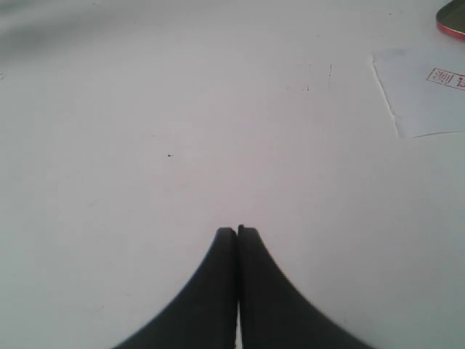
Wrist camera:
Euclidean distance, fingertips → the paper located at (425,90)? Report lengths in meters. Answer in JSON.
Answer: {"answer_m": 0.311}
